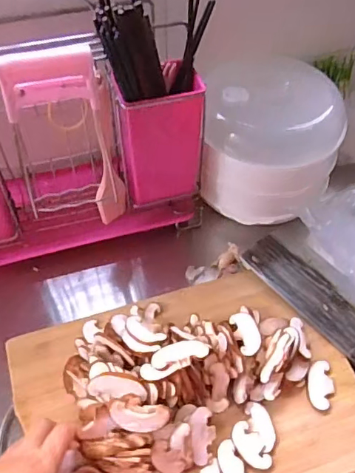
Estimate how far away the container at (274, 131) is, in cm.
64.4
